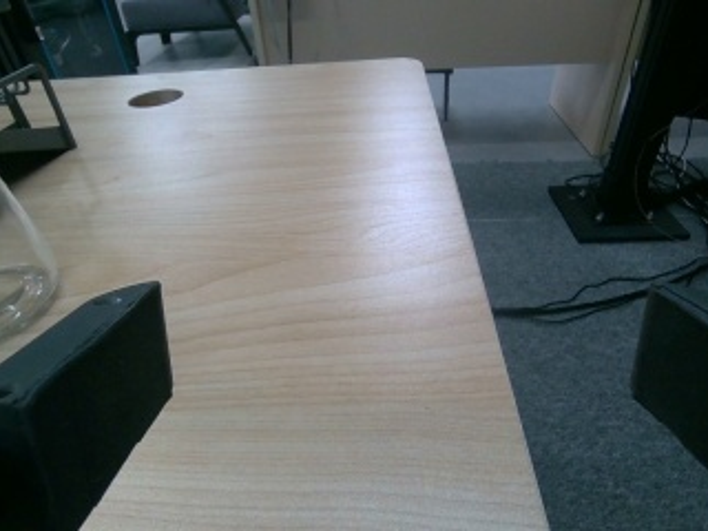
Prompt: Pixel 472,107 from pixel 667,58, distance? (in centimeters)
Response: 110.5 cm.

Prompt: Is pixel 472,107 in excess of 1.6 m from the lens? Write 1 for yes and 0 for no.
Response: 1

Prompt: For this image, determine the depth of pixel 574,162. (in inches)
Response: 65.1 in.

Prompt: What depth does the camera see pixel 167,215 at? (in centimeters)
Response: 27.1 cm.

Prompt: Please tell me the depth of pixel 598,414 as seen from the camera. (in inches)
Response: 34.7 in.

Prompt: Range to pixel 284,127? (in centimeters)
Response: 36.3 cm.

